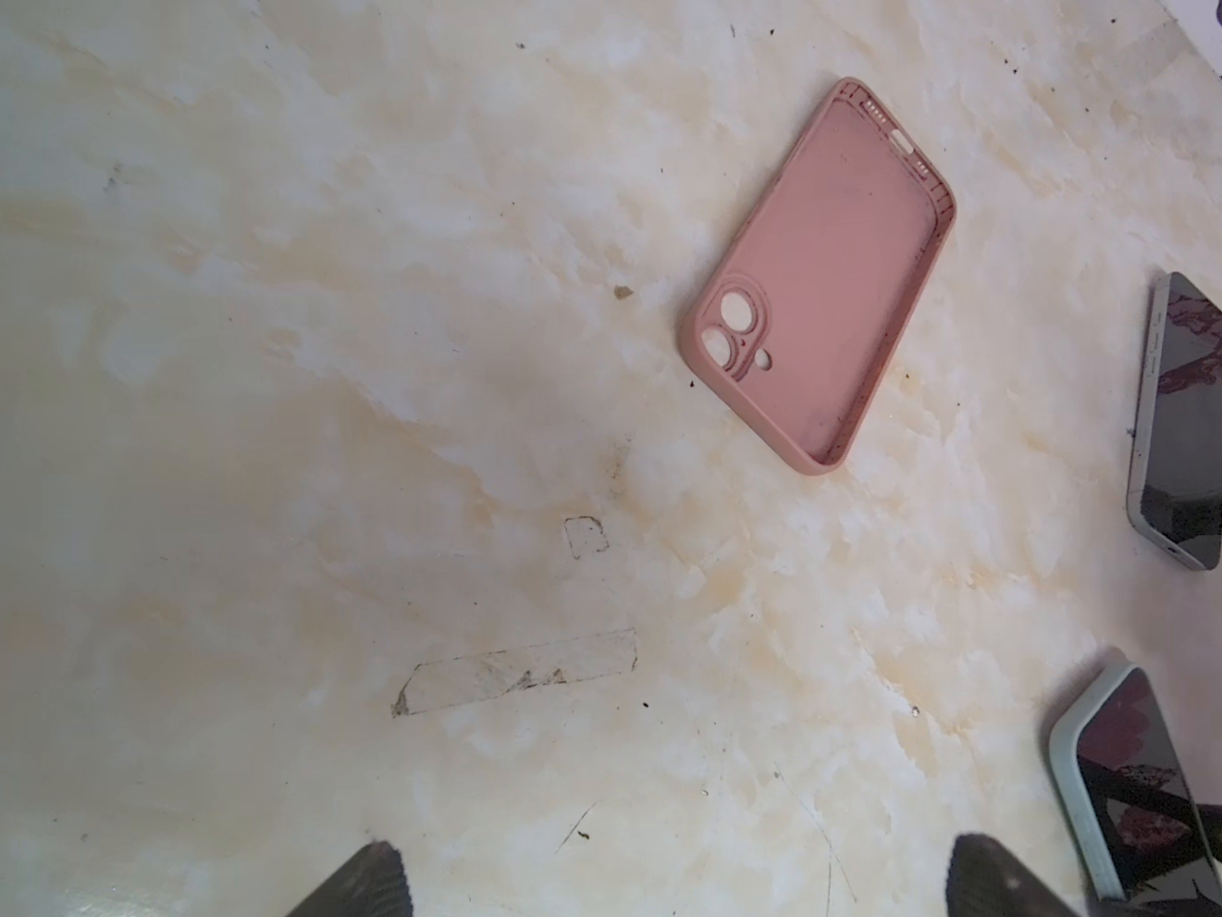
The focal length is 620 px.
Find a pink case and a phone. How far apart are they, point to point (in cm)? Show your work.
Pink case: at (833, 252), depth ≈ 24.6 cm
Phone: at (1178, 483), depth ≈ 32.1 cm
Difference in the image plane ≈ 21.4 cm
Depth difference = 32.1 − 24.6 = 7.5 cm
Distance = √(difference in the image plane² + depth difference²) = √(21.4² + 7.5²) = 22.7 cm
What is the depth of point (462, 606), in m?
0.172
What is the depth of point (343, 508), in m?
0.163
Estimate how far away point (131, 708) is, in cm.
13.9
